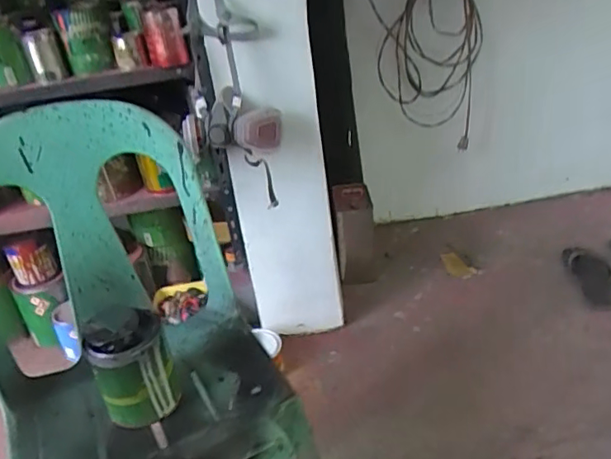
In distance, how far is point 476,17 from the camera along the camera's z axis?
1426 mm

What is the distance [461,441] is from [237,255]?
28.11 inches

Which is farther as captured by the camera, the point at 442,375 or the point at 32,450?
the point at 442,375

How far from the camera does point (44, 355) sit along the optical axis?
5.405 feet

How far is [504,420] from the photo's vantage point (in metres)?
1.179

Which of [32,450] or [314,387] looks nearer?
[32,450]

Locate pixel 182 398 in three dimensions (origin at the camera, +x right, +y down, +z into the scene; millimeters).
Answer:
(-182, 250, 837)

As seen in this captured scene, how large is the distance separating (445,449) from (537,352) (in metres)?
0.333

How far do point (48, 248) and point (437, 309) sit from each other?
109.3 centimetres

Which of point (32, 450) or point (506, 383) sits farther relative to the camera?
point (506, 383)

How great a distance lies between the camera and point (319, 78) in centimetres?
199.5

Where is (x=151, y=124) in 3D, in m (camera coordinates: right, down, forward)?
(-0.260, -0.177, 0.951)

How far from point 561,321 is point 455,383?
1.068 feet

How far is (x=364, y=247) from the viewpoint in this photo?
5.484ft

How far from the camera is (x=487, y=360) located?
1.297 m

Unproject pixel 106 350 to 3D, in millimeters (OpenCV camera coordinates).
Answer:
(-270, 164, 767)

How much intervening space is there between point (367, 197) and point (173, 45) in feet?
2.218

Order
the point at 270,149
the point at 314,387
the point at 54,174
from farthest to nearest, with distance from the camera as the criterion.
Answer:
the point at 314,387
the point at 270,149
the point at 54,174

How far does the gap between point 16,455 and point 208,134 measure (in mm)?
716

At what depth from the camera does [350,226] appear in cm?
163.1

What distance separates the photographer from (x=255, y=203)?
1.354 metres

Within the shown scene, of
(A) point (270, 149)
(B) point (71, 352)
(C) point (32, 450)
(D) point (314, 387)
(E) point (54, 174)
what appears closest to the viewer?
(C) point (32, 450)

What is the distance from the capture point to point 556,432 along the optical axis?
114.2 centimetres
